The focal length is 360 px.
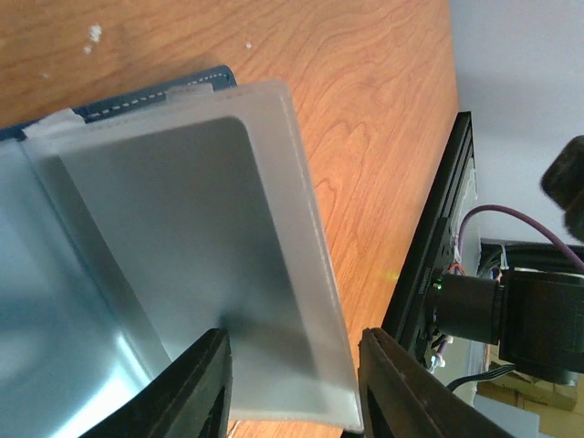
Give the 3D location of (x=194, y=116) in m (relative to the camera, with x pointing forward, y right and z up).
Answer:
(0.071, -0.019, 0.021)

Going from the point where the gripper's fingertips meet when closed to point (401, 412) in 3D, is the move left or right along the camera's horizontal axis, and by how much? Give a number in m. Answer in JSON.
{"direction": "right", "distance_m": 0.020}

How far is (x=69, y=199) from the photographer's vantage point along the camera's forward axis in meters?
0.090

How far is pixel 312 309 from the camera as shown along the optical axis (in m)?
0.085

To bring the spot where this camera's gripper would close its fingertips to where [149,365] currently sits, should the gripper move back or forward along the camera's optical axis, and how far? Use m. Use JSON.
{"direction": "forward", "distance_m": 0.018}

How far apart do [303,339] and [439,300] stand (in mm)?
297

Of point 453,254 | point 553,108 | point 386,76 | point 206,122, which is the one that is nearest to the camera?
point 206,122

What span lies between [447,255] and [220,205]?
384mm

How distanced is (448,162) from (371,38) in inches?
9.65

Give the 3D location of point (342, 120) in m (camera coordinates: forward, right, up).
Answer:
(0.215, 0.032, 0.060)

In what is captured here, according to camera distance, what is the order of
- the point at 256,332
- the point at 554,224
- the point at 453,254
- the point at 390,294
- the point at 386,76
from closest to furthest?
the point at 256,332
the point at 386,76
the point at 390,294
the point at 453,254
the point at 554,224

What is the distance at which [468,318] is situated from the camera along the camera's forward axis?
327mm

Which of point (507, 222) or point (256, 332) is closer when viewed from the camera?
point (256, 332)

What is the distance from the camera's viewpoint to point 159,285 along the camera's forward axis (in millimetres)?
96

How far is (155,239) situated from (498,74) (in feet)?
1.790

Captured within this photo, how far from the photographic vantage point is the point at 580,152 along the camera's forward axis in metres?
0.083

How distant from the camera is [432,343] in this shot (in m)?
0.372

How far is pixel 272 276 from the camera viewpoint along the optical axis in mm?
84

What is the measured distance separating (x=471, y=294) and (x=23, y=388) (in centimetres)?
34.0

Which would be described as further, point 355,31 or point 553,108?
point 553,108

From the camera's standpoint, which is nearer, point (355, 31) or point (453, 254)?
point (355, 31)

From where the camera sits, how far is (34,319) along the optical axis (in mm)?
88

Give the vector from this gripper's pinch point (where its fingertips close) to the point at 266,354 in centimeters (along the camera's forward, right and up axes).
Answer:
(0.1, -0.7, -0.1)

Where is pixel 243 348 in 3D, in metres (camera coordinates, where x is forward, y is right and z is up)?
(0.097, -0.013, -0.035)

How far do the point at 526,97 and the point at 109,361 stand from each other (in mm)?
579

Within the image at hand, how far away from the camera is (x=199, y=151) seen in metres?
0.074

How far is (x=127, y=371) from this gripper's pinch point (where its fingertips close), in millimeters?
54
